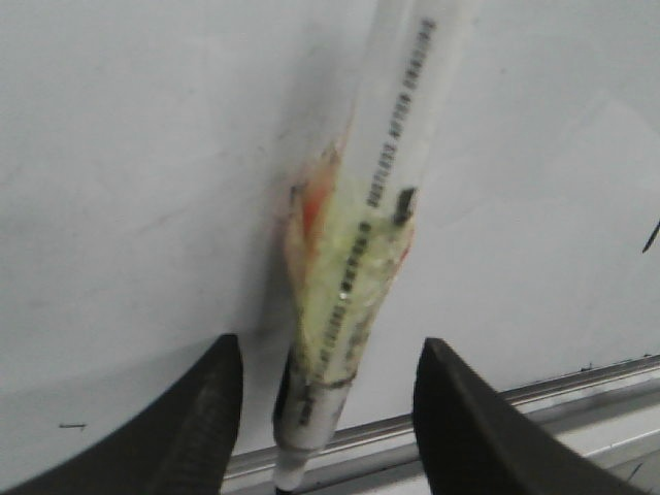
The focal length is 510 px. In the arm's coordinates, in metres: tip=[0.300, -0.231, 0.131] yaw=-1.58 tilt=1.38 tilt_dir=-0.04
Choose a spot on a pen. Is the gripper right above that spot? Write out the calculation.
Pen: at (382, 206)
Where the gripper would land: (298, 492)
Gap right in the picture ≈ -0.001 m
Gap up in the picture ≈ -0.011 m, after correcting for the viewing angle (in raw pixels, the point is above the landing spot)
Picture right, in the arm's axes = (cos(yaw), sin(yaw)) = (cos(-1.58), sin(-1.58)) = (-0.009, -1.000)
Picture up, in the arm's axes = (-sin(yaw), cos(yaw)) = (1.000, -0.009)
Move = gap right × picture right + gap up × picture up = -0.001 × (-0.009, -1.000) + (-0.011) × (1.000, -0.009) = (-0.011, 0.001) m
Goal = tip + move = (0.300, -0.231) + (-0.011, 0.001) = (0.289, -0.230) m
Distance to move = √((-0.011)² + 0.001²) = 0.011 m
Lined up (within 0.02 m)? 0.011 < 0.02, so yes
